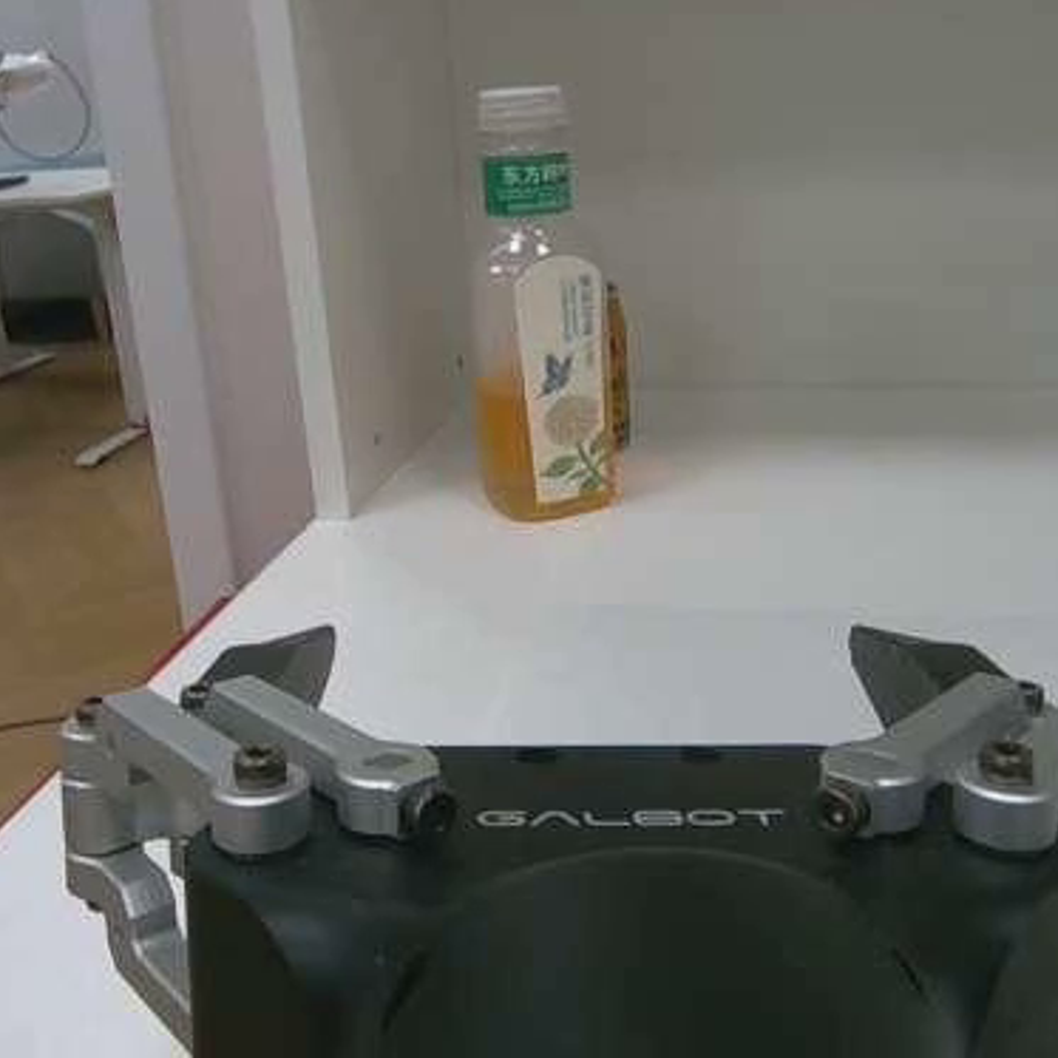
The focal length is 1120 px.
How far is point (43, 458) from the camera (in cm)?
311.9
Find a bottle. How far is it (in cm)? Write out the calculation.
Position in the image: (537, 285)
Endpoints: (527, 90), (549, 518)
Apparent size = √((549 − 527)² + (518 − 90)²) = 429 px
Actual size ≈ 20.1 cm
Distance from the camera = focal length × actual size ÷ apparent size = 1120 × 20.1 ÷ 429 = 52.5 cm
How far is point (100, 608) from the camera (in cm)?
219.8
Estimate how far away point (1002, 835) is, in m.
0.14
